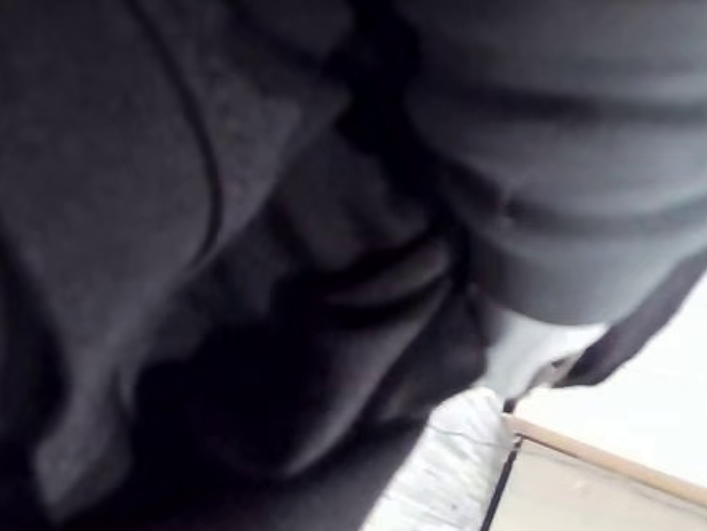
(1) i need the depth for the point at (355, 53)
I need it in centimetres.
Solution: 6.4
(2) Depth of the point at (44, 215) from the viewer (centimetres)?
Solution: 5.1
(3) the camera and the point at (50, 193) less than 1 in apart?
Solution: No.
